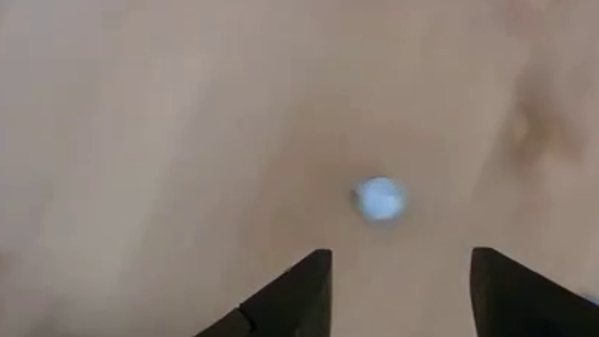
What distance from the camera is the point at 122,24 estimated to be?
227mm

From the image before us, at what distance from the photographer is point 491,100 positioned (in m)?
0.233

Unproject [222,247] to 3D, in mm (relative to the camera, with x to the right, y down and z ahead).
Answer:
(-36, 38, 232)

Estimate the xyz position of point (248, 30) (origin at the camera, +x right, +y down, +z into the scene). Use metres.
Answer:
(-0.023, -0.064, 0.229)

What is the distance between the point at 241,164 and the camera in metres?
0.231

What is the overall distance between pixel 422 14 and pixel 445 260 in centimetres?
12.2

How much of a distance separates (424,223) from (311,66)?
3.71 inches

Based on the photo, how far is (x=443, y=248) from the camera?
0.235m

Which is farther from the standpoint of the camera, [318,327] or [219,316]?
[219,316]

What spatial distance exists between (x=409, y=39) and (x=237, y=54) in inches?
3.25

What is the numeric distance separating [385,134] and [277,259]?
0.080 metres

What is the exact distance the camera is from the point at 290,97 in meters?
0.231

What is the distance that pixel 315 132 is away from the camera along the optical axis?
0.231 meters

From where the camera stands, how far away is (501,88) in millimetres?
233

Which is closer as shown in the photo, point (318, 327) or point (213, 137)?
point (318, 327)

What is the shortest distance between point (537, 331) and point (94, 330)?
0.709 feet

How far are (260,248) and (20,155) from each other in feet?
0.380

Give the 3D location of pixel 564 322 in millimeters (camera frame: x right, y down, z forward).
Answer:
(38, 22, 66)

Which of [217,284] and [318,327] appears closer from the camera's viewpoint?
[318,327]

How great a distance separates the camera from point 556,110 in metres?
0.235

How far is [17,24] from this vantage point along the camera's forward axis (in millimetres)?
226
